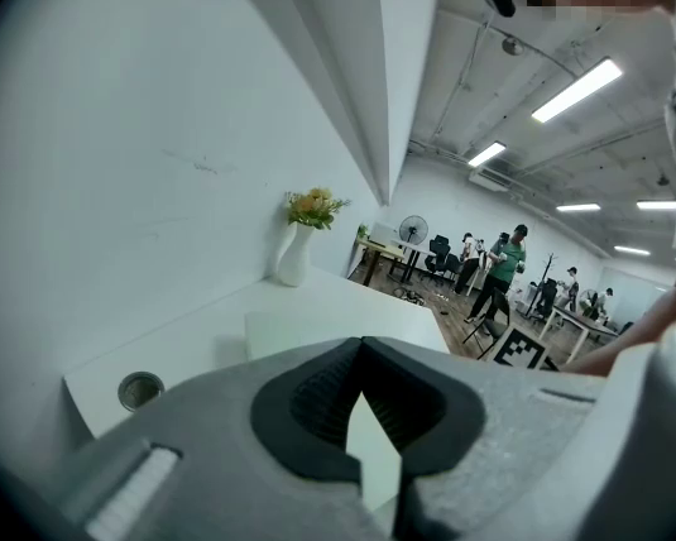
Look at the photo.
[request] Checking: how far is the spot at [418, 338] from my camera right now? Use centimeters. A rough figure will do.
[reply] 53 centimeters
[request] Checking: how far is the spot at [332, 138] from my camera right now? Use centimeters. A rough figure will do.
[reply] 64 centimeters
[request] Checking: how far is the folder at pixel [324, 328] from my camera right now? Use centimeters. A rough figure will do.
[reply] 46 centimeters
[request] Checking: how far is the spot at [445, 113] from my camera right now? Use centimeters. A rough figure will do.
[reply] 208 centimeters
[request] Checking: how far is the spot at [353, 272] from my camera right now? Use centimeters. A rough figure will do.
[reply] 322 centimeters
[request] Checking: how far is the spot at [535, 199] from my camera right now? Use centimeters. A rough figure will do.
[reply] 320 centimeters
